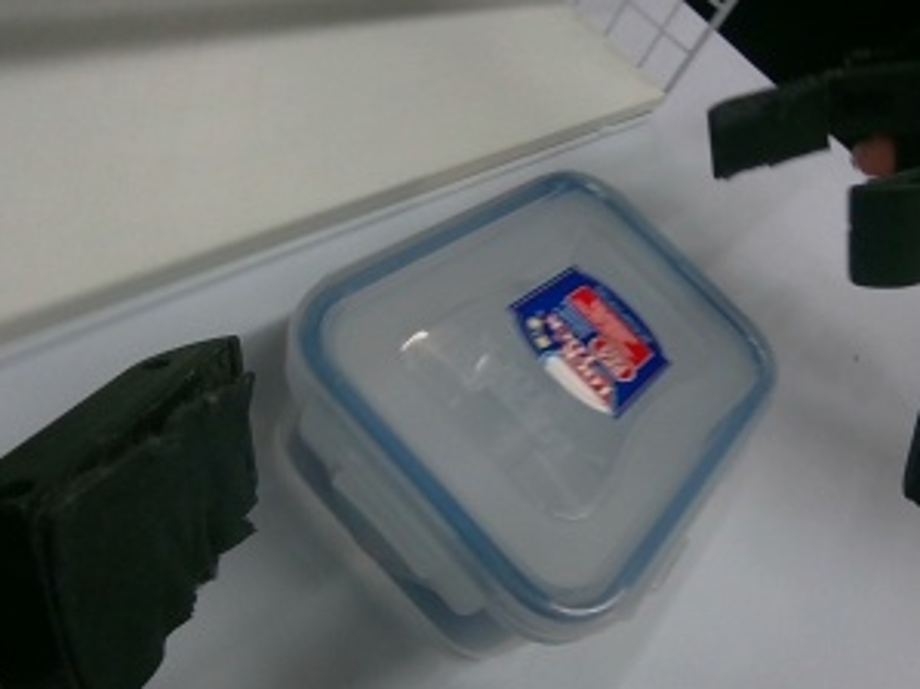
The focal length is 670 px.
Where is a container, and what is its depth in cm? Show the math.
Position in the image: (527, 367)
Opposite edges: (386, 253), (672, 558)
Apparent size = √((672 − 386)² + (558 − 253)²) = 418 px
Physical size ≈ 9.5 cm
Depth = focal length × physical size / apparent size = 670 × 9.5 / 418 = 15.2 cm
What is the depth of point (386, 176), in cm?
22.6
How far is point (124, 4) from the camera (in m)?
0.22
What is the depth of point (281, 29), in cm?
24.4
